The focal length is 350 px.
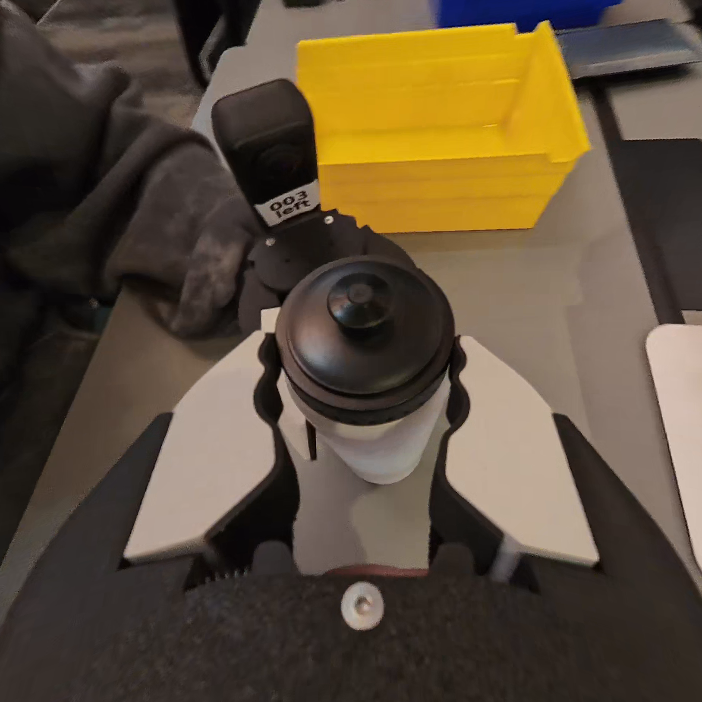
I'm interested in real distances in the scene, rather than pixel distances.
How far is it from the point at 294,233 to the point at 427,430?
152mm

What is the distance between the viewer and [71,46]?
7.203ft

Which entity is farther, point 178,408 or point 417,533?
point 417,533

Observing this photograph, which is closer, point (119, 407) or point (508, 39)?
point (119, 407)

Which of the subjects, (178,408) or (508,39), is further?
(508,39)

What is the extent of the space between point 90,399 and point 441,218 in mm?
411

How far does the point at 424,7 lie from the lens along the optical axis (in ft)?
2.172

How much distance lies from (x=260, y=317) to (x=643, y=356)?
13.64 inches

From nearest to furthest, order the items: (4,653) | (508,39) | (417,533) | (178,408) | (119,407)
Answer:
1. (4,653)
2. (178,408)
3. (417,533)
4. (119,407)
5. (508,39)

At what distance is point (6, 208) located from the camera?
1.228 ft

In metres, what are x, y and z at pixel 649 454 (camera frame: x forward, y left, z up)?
(0.276, -0.252, -0.088)

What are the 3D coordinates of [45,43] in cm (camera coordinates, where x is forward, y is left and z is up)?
(34.5, 27.8, 27.9)

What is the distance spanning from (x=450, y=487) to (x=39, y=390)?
0.488 metres

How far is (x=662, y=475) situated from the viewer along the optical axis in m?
0.268

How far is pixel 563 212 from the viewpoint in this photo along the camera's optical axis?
0.401 m

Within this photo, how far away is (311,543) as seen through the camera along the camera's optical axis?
0.279m

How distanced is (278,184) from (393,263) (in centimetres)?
9.9

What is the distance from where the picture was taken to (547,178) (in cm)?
32.7

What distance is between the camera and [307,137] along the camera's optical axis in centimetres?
16.7

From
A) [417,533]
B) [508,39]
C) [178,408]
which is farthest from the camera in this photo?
[508,39]

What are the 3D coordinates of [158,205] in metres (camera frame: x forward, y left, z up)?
(0.373, 0.195, 0.147)

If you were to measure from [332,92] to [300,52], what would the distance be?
0.053 meters

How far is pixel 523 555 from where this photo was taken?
2.25 inches
